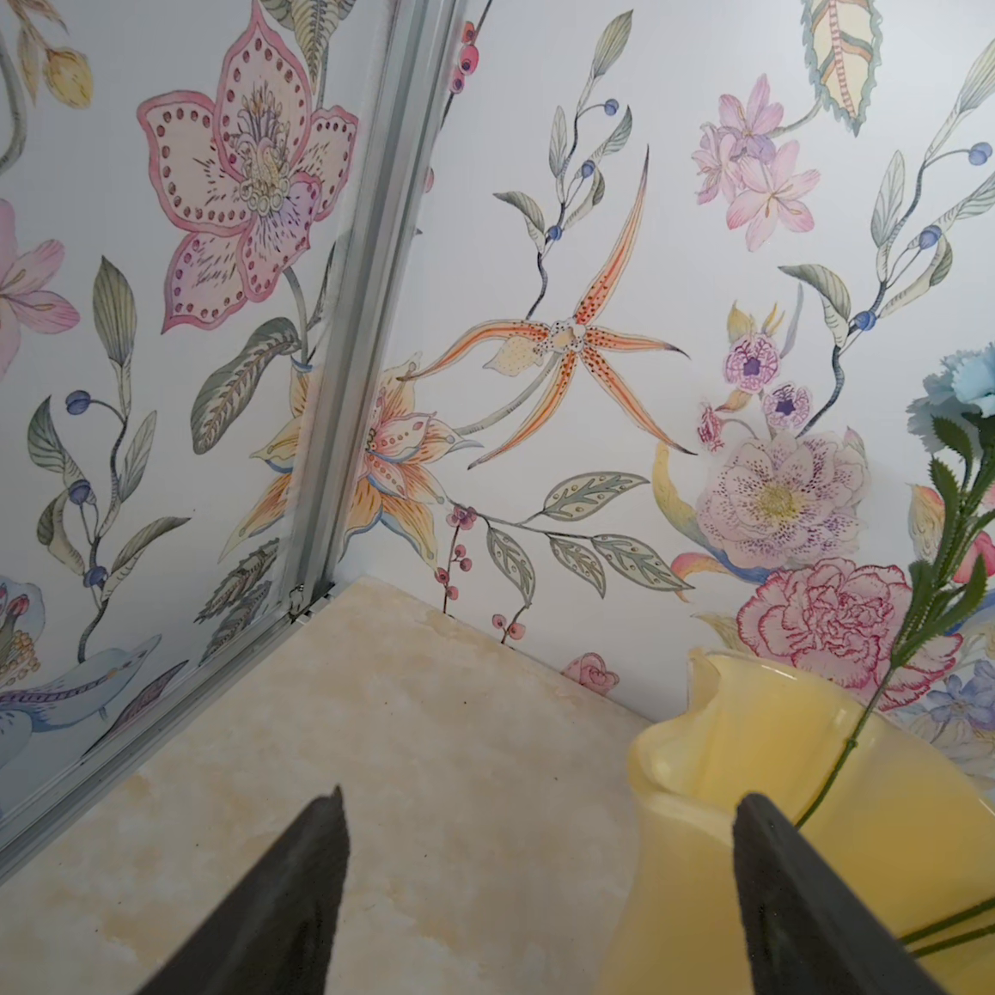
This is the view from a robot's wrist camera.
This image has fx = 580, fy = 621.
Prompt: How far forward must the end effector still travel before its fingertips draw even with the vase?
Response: 7.5 cm

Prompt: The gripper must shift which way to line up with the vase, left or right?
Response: right

